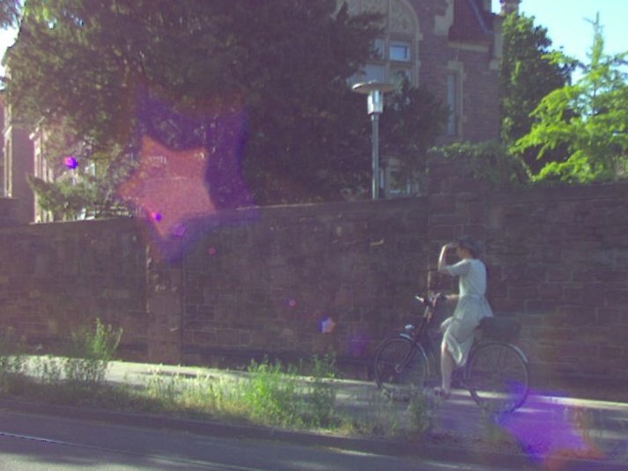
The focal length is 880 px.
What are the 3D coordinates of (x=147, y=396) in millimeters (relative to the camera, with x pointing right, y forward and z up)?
(-1904, 9869, -1792)

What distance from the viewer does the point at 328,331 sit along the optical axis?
11.7m

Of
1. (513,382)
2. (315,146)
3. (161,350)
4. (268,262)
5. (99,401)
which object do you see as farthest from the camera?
(315,146)

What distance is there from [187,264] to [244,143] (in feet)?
24.9

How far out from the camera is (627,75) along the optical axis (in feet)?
155

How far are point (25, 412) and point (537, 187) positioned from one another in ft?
21.0

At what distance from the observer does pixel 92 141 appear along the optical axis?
22.7 meters

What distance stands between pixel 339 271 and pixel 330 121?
23.3 feet

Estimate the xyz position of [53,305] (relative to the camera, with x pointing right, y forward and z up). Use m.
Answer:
(-4.49, 14.77, -1.17)

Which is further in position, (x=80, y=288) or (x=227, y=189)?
(x=227, y=189)

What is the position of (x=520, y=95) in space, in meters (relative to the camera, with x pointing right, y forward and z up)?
(14.55, 64.27, 9.66)

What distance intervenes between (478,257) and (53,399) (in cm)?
501

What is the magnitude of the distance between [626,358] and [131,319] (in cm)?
745

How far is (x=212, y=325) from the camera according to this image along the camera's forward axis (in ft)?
42.1

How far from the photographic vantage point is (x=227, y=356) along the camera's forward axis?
41.1ft

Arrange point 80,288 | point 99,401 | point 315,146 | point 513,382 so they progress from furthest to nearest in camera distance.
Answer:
point 315,146
point 80,288
point 99,401
point 513,382

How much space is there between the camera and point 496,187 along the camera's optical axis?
35.0 ft

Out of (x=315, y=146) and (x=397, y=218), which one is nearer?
(x=397, y=218)

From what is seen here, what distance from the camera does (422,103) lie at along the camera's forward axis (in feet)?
65.1

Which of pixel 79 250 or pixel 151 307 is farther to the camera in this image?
pixel 79 250

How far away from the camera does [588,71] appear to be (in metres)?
47.0

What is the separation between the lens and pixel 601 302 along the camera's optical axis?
9.76 meters

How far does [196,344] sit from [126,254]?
1.98 metres
